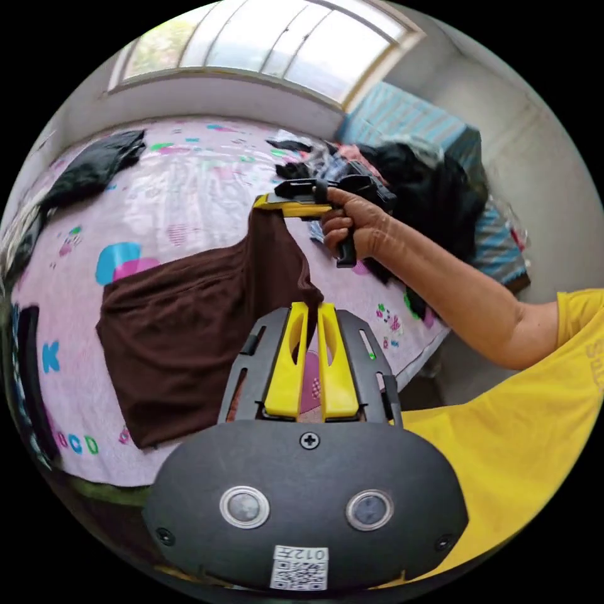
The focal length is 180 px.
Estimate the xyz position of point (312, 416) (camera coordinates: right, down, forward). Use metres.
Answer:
(0.018, 0.238, 0.340)

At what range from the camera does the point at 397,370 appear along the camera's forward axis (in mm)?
497

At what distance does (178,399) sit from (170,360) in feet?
0.23

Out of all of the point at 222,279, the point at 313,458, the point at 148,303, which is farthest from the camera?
the point at 222,279

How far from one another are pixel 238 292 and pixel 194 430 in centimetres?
28.9

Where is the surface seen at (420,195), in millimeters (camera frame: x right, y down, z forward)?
(493, -472, 564)

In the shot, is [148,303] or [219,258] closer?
[148,303]

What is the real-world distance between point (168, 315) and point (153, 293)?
0.214 feet

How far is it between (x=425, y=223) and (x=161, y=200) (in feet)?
3.41

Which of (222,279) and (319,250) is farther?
(319,250)

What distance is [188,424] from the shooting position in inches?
9.08

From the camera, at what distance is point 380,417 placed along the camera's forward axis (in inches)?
2.25

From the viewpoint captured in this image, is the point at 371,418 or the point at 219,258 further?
the point at 219,258

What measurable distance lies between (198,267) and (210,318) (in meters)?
0.12

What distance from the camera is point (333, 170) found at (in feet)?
2.08

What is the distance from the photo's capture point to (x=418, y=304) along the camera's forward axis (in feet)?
2.33

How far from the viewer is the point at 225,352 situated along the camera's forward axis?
31.5 centimetres

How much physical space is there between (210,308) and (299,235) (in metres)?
0.38

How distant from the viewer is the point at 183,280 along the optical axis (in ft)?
1.07

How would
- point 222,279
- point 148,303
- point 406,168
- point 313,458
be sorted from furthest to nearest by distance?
1. point 406,168
2. point 222,279
3. point 148,303
4. point 313,458

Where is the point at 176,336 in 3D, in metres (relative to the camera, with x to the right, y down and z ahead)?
(-0.241, 0.055, 0.279)

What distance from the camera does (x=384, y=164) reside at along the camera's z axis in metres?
0.60

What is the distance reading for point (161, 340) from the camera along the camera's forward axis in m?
0.26
